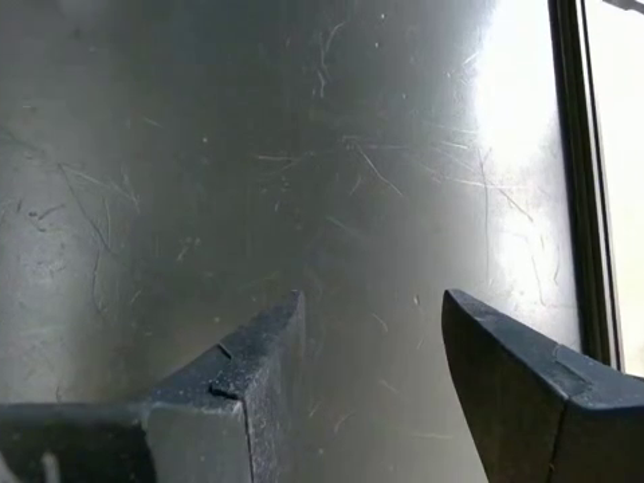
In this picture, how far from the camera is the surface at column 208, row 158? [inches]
roughly 10.9 in
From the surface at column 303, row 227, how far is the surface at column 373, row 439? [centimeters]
roughly 15.5 cm
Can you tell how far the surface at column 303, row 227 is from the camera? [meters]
roughly 0.296 m
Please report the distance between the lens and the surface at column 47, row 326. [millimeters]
roughly 235 mm
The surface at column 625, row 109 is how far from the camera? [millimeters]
roughly 1870 mm
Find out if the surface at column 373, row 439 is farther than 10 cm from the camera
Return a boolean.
true
